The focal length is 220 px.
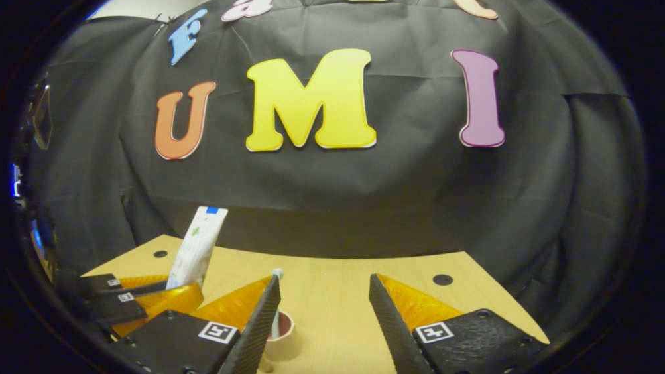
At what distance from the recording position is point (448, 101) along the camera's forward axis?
0.414 metres

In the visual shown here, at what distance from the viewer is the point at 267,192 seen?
550mm

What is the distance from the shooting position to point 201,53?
0.512 metres

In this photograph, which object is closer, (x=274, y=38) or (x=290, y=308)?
(x=290, y=308)

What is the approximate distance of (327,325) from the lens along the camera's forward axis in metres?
0.320

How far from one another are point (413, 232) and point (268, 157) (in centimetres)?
45.1

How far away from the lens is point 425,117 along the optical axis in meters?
0.440

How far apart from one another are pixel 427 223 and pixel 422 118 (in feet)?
1.010

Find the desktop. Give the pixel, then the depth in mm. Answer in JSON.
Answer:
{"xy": [333, 339], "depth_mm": 281}

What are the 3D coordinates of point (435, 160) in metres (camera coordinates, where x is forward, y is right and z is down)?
(0.461, 0.247, -0.072)

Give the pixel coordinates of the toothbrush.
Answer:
[278,272]

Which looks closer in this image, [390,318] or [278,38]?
[390,318]

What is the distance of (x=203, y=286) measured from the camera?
15.54 inches

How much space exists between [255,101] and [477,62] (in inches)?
24.20

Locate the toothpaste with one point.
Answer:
(197, 254)

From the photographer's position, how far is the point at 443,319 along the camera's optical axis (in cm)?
7.3

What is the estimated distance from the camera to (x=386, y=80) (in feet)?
1.459

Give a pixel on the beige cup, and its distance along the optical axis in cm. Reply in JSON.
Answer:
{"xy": [284, 341], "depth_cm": 20.2}

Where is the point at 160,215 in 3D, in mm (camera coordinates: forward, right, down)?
(616, -665, 126)

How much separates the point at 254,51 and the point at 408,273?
2.776ft

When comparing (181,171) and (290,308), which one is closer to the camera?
(290,308)
